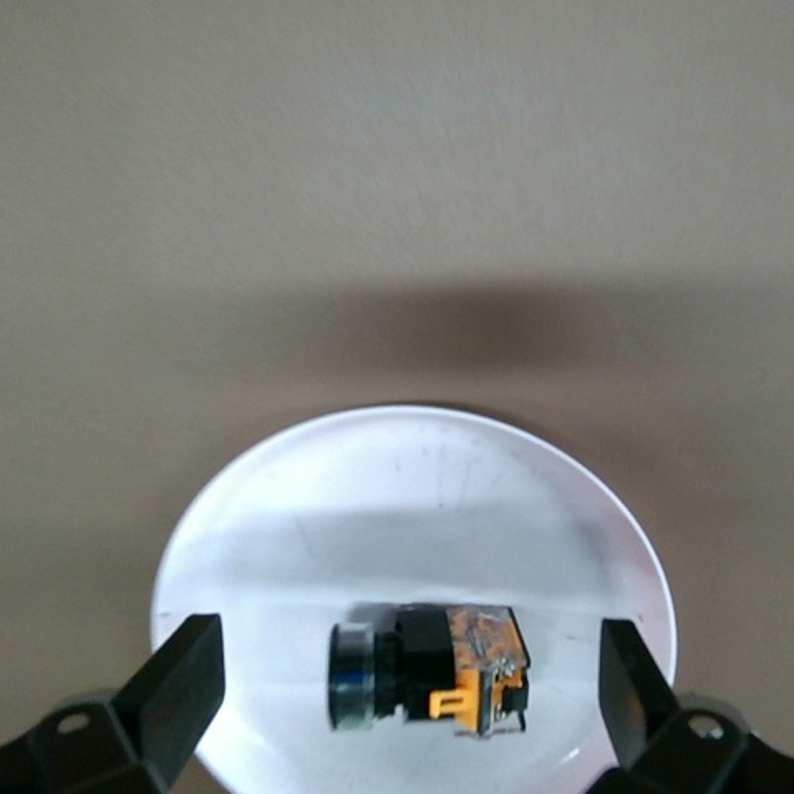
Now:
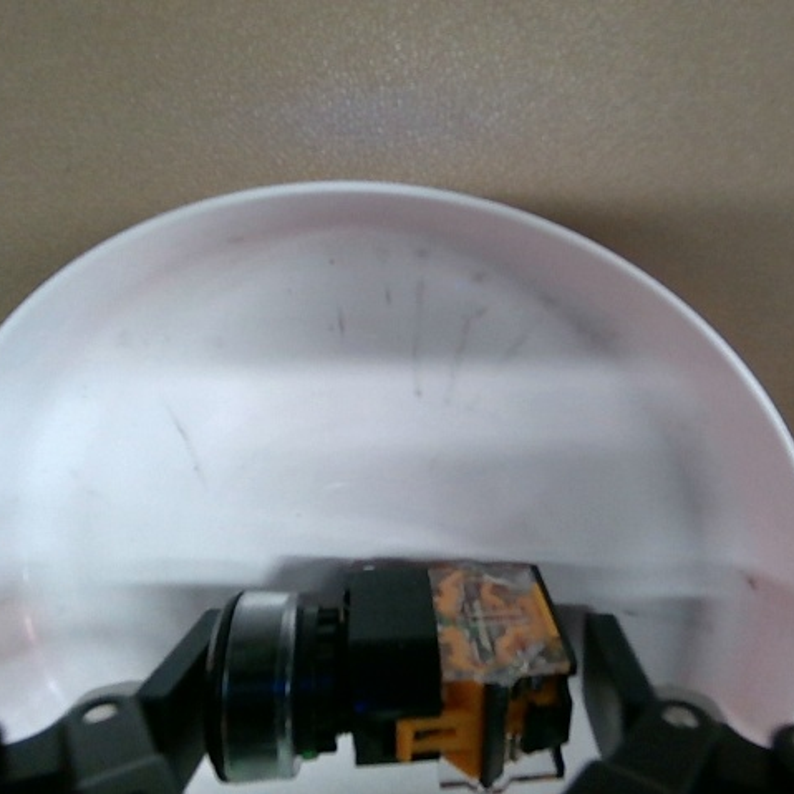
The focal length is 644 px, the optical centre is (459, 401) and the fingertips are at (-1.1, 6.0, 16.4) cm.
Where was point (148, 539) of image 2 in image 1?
[275, 590]
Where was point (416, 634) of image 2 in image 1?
[441, 647]
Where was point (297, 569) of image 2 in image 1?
[366, 609]
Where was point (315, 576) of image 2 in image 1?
[377, 614]
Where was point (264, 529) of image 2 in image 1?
[346, 584]
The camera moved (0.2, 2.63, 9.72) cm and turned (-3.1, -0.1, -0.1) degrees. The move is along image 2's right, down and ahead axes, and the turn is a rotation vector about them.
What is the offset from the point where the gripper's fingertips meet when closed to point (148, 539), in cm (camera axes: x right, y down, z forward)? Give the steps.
Same point in image 1: (275, 590)
Lens distortion: small
Corrected for the turn = (275, 590) rotated by (3.1, 0.1, 0.1) degrees = (279, 552)
Disparity in x = 279 - 148 = 131 px
Pixels from centre = 279 - 459 = -180 px
Depth = (focal length · move right - pixels from centre · move ahead) / disparity = (644 · 0.2 - (-180) · 9.72) / 131 = (128.8 - (-1749.6)) / 131 = 1878.4 / 131 = 14.3 cm
Right of the camera = (x - centre x) · depth / focal length = (148 - 459) · 14.3 / 644 = -6.9 cm
Down from the camera = (y - centre y) · depth / focal length = (539 - 401) · 14.3 / 644 = 3.1 cm
Offset = (right, down, depth) - fingertips = (-6.9, 3.1, 14.3) - (-1.1, 6.0, 16.4) = (-5.8, -2.9, -2.1) cm
Is that point where the fingertips would close? no
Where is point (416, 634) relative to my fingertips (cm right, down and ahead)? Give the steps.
Same point in image 1: (441, 647)
Lens distortion: small
Corrected for the turn = (441, 647) rotated by (3.1, 0.1, 0.1) degrees = (442, 608)
Disparity in x = 442 - 416 = 26 px
Pixels from centre = 442 - 459 = -17 px
Depth = (focal length · move right - pixels from centre · move ahead) / disparity = (644 · 0.2 - (-17) · 9.72) / 26 = (128.8 - (-165.24)) / 26 = 294.04 / 26 = 11.3 cm
Right of the camera = (x - centre x) · depth / focal length = (416 - 459) · 11.3 / 644 = -0.8 cm
Down from the camera = (y - centre y) · depth / focal length = (634 - 401) · 11.3 / 644 = 4.1 cm
Offset = (right, down, depth) - fingertips = (-0.8, 4.1, 11.3) - (-1.1, 6.0, 16.4) = (0.3, -1.9, -5.1) cm
Is that point where the fingertips would close? no
